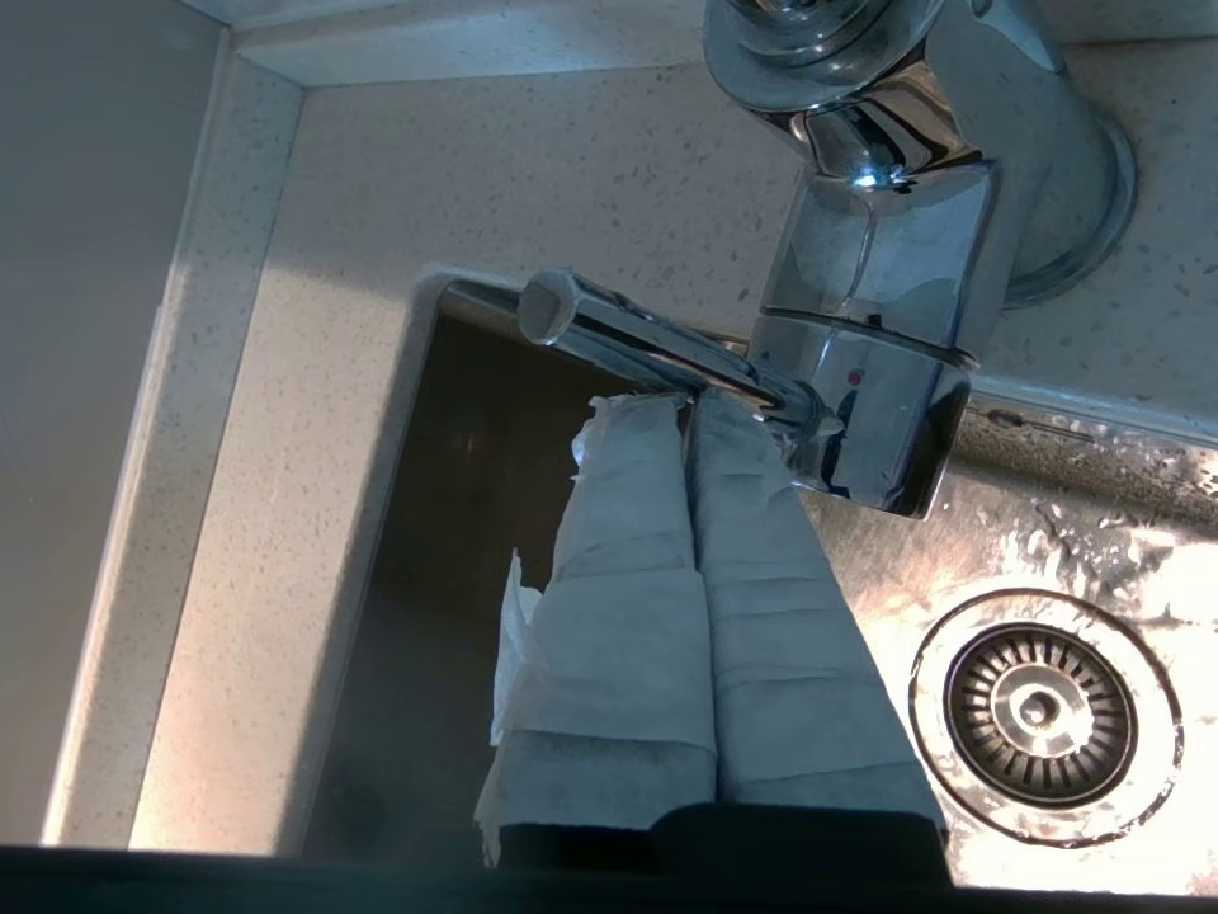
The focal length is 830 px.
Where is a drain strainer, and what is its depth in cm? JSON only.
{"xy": [1037, 702], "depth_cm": 39.4}
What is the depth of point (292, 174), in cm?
44.9
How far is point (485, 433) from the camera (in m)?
0.421
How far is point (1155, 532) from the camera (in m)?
0.370
